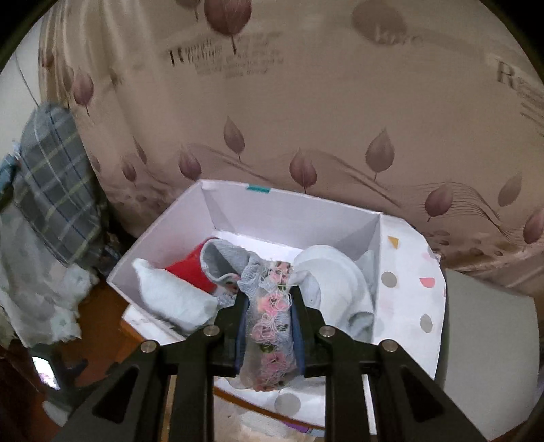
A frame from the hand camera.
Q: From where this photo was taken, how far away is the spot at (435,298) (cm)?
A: The depth is 27 cm.
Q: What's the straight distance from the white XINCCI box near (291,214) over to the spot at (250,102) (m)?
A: The distance is about 0.22 m.
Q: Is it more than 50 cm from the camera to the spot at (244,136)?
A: No
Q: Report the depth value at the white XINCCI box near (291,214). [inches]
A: That's 12 in.
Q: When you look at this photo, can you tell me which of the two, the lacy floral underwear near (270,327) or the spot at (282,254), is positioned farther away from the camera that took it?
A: My answer is the spot at (282,254).
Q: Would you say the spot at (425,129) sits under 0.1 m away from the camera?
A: No
